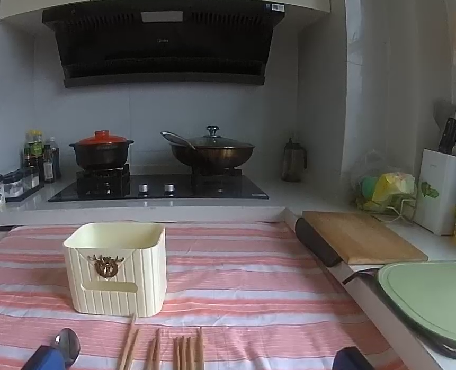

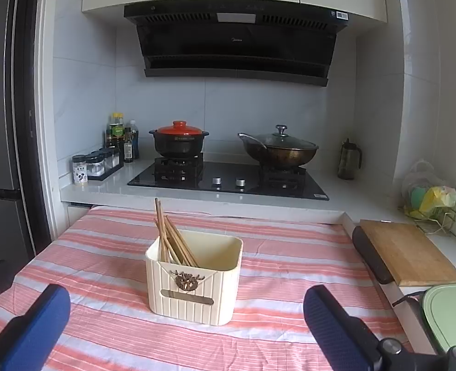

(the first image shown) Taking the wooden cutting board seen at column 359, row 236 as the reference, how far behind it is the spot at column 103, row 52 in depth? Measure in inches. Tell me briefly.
Something like 19.5 inches.
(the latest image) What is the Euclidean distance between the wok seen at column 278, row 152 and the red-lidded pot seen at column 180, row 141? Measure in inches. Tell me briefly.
Somewhere around 15.3 inches.
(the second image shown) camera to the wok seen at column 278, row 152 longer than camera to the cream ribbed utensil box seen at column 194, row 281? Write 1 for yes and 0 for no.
1
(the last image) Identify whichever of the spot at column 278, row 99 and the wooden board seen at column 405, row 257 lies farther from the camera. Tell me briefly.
The spot at column 278, row 99, by depth.
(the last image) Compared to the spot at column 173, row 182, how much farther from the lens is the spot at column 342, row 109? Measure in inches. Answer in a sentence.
It's 11.3 inches deeper.
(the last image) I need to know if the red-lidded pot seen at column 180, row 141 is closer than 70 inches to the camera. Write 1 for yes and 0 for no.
1
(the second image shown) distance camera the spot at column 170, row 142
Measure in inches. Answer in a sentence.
Its depth is about 43.8 inches.
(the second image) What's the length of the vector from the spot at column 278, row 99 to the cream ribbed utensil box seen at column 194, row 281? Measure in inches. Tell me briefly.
About 44.8 inches.
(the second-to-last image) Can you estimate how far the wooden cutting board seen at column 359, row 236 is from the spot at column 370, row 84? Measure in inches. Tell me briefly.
~24.6 inches
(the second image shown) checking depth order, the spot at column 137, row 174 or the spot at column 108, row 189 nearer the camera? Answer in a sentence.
The spot at column 108, row 189 sits closer.
